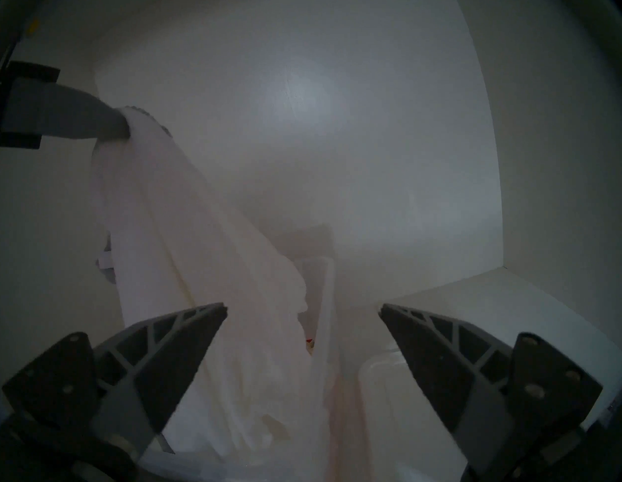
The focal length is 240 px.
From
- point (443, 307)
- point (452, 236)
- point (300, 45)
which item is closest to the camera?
point (300, 45)

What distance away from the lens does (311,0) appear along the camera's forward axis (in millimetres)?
459

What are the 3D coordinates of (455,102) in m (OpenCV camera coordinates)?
(0.355, -0.340, 0.532)

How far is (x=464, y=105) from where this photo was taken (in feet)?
1.754

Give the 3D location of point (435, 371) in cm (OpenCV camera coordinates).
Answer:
(4.1, 4.3, 7.3)

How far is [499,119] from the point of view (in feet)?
1.700

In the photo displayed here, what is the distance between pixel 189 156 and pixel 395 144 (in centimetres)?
50.1

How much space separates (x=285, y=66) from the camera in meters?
0.506

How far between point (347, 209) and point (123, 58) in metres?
0.694

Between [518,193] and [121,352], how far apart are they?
76.0 centimetres

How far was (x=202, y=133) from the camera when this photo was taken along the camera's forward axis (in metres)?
0.544

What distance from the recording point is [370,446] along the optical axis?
0.314 metres

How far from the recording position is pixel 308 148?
1.846ft

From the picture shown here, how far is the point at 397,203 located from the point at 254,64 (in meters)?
0.476

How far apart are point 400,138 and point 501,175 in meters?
0.303

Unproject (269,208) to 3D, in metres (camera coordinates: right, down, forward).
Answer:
(-0.103, -0.081, 0.603)

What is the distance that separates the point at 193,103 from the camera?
52.2cm

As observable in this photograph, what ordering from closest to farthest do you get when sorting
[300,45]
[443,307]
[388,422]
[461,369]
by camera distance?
[461,369] → [388,422] → [300,45] → [443,307]

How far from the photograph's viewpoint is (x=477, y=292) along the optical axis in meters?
0.595

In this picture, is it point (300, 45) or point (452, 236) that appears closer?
point (300, 45)

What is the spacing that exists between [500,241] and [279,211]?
634mm

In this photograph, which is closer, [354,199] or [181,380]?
[181,380]

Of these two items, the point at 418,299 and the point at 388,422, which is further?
the point at 418,299
